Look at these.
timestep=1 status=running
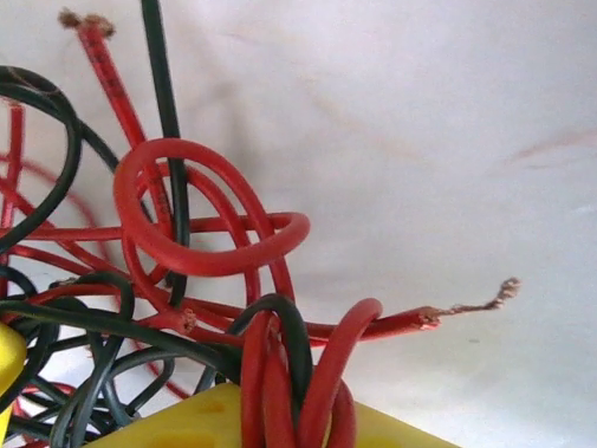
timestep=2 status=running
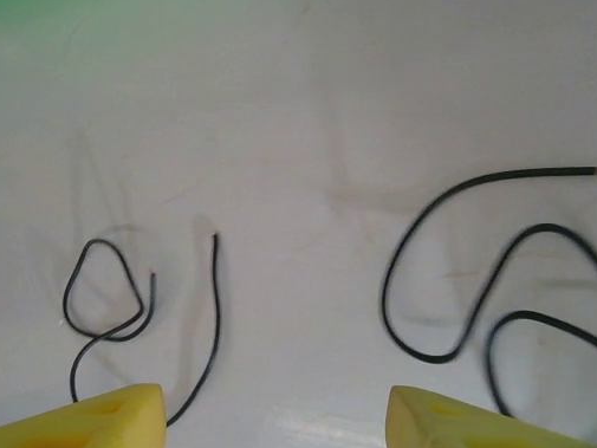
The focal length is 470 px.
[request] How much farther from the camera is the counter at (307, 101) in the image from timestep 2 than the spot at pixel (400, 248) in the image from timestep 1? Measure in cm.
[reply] 14.3 cm
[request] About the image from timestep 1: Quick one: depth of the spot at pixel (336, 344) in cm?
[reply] approximately 7.1 cm
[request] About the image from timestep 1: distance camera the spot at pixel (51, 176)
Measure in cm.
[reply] approximately 15.9 cm
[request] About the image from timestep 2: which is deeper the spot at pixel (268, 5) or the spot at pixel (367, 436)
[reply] the spot at pixel (268, 5)
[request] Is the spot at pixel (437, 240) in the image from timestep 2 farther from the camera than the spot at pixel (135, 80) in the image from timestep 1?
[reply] yes
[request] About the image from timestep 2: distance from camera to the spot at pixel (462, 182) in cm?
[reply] approximately 20.2 cm
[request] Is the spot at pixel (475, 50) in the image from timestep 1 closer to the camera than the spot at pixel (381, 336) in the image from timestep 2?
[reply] yes
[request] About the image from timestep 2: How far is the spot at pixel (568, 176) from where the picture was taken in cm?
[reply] approximately 18.5 cm
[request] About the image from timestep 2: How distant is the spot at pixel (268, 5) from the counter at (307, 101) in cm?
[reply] approximately 5.9 cm
